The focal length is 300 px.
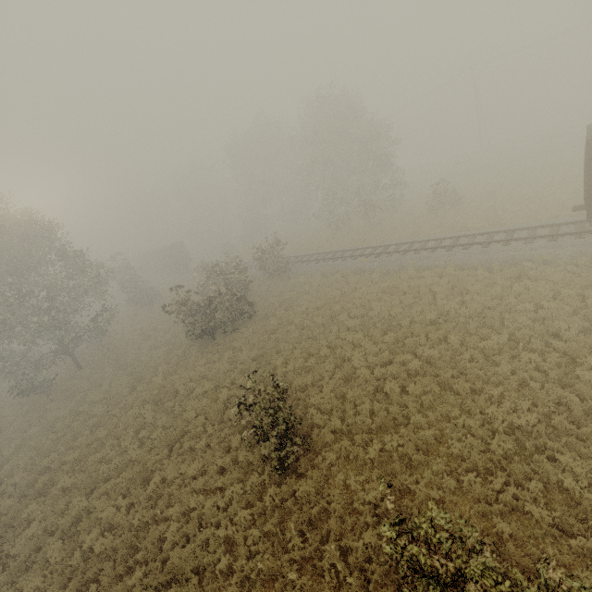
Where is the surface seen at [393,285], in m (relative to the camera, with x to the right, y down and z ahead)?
(6.28, -0.68, 19.05)

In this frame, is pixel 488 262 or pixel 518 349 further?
pixel 488 262

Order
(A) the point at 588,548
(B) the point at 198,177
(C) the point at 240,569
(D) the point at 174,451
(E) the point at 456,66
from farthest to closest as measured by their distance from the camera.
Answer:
(E) the point at 456,66, (B) the point at 198,177, (D) the point at 174,451, (C) the point at 240,569, (A) the point at 588,548

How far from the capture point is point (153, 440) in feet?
45.6

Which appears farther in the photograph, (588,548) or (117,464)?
(117,464)

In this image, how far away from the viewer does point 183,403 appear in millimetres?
15797

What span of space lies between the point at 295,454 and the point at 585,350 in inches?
395

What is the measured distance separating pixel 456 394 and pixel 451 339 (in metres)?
2.60

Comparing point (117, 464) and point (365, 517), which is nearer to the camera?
point (365, 517)

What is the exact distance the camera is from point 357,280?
21547 mm

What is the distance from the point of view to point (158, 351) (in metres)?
23.3

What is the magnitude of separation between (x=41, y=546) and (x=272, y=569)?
32.5ft

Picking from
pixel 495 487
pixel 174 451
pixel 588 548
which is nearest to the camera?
pixel 588 548

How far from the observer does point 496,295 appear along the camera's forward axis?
46.1ft

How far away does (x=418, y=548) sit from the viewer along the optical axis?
4.14 meters

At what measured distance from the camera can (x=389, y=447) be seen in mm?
9305

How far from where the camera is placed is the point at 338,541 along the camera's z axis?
26.0ft

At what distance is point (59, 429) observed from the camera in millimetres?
18078
